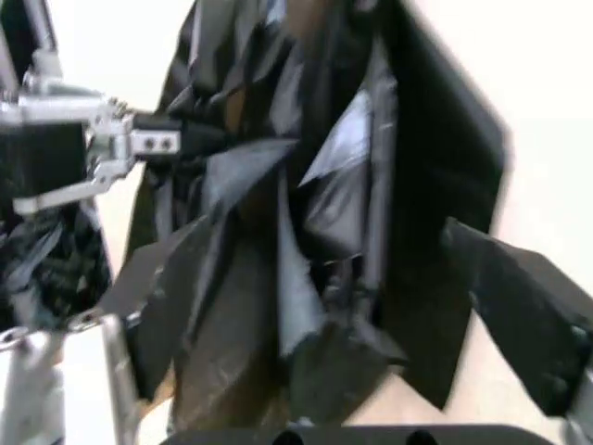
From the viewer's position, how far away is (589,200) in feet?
0.921

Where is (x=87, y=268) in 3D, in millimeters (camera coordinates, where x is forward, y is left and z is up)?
(869, 593, -97)

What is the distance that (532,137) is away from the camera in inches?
11.32

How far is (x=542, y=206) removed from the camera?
0.299 metres

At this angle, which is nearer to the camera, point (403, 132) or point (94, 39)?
point (403, 132)

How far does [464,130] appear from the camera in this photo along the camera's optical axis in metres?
0.279

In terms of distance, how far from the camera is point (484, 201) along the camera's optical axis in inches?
11.33

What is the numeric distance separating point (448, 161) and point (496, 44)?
0.090 metres

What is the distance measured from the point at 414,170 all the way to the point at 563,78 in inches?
5.36

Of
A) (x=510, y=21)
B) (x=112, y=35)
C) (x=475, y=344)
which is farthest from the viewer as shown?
(x=112, y=35)

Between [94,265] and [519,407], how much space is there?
1.005 meters

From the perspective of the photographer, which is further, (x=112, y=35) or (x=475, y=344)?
(x=112, y=35)

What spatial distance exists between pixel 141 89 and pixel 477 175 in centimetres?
51.1

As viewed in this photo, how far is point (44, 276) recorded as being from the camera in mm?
828

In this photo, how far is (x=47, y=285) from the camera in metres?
0.817

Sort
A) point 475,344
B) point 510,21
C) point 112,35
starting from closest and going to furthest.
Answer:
point 510,21 < point 475,344 < point 112,35

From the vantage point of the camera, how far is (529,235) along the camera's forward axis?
0.311m

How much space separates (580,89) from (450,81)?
10.8 centimetres

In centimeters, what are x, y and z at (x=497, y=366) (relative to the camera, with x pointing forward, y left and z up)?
(36.6, -25.2, -13.1)

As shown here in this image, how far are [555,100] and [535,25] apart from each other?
54 mm

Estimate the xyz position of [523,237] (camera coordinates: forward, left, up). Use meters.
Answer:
(0.315, -0.245, -0.011)

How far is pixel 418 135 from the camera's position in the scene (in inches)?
11.70

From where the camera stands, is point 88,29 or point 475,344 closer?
point 475,344
